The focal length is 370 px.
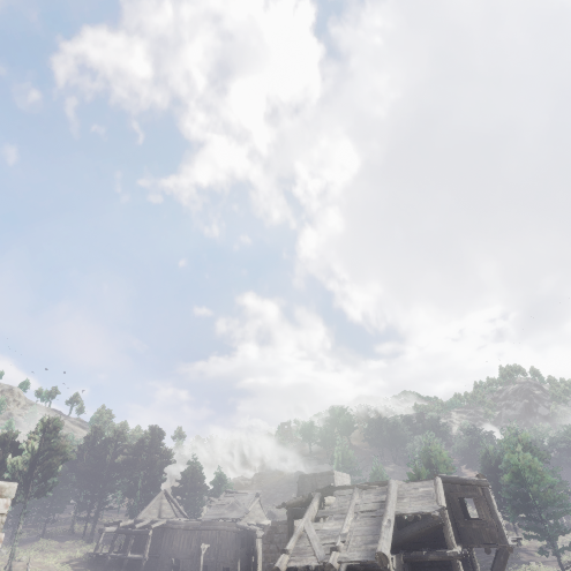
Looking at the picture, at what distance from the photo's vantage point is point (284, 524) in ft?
110

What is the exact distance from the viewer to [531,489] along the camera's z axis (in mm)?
32503

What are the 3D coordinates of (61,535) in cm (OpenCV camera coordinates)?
(-3449, 3872, 6053)

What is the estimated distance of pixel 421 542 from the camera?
64.8ft

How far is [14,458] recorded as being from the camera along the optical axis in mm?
39409

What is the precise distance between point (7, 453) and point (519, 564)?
51.7 metres

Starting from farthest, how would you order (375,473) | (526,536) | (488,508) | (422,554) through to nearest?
(375,473) > (526,536) > (488,508) > (422,554)

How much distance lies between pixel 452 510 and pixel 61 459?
4067cm

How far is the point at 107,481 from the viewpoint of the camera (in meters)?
60.3

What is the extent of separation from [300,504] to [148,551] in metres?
28.2

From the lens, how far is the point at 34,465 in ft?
138

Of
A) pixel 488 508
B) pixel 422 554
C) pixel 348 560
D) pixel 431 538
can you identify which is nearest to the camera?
pixel 348 560

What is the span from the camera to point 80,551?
47632 millimetres

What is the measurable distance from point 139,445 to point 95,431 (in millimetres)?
14635

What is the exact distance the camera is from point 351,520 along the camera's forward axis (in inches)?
759

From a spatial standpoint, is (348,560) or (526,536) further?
(526,536)

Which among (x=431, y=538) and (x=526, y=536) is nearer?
(x=431, y=538)

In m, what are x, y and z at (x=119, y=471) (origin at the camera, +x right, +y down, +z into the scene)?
(-26.30, 29.58, 61.38)

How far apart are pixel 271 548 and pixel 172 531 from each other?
16531mm

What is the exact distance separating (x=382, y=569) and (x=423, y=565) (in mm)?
4837

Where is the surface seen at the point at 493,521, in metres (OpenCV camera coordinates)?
(10.35, 11.76, 18.98)

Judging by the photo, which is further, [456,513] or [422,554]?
[456,513]

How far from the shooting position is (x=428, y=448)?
40949mm
